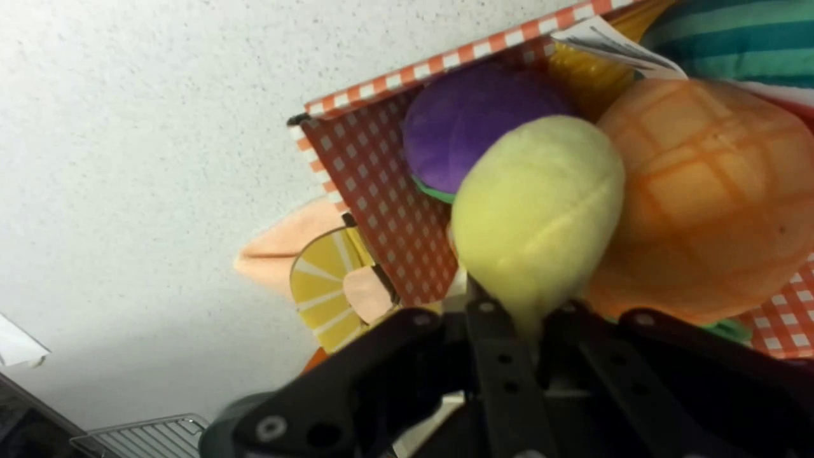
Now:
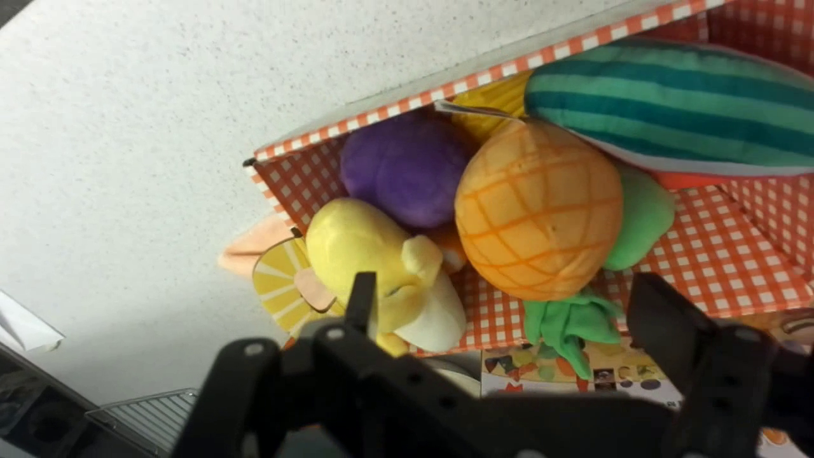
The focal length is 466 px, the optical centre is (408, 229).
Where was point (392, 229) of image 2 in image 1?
moved
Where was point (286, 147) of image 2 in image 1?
[351, 96]
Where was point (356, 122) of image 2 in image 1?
[456, 56]
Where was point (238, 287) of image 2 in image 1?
[254, 296]
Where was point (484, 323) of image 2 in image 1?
hidden
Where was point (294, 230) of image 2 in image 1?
[346, 217]
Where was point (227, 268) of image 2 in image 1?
[244, 272]
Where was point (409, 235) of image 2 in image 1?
moved
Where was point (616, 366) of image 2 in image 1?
hidden
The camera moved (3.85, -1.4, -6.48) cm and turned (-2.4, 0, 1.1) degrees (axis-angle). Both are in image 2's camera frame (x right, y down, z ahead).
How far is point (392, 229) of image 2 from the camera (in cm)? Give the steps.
In image 1: it moved, so can't triangulate
Depth by eye ≈ 25.7 cm
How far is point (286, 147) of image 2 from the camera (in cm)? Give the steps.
In image 1: (351, 96)
Lens distortion: small
Without the rotation = (351, 96) rotated by (2.4, 0, -1.1) degrees = (347, 76)
Parallax in y = 76 - 147 = -71 px
Pixels from centre = 76 - 229 = -153 px
Depth = (focal length × move down - pixels from centre × move ahead) / parallax = (466 × (-1.4) - (-153) × (-6.48)) / (-71) = (-652.4 - 991.44) / (-71) = -1643.84 / (-71) = 23.2 cm
